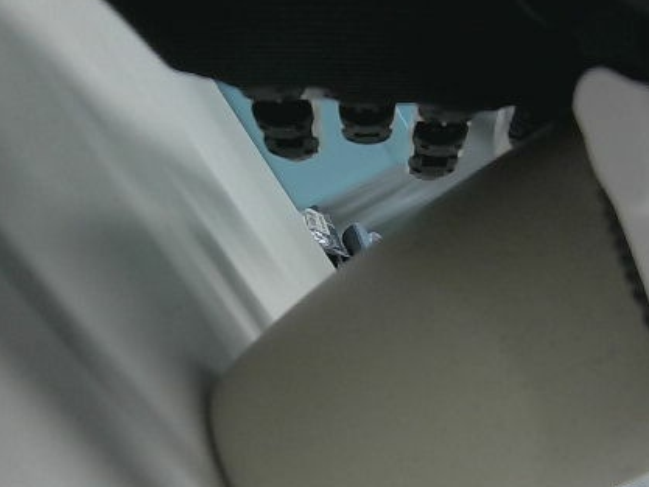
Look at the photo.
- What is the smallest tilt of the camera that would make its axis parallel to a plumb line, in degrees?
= 83
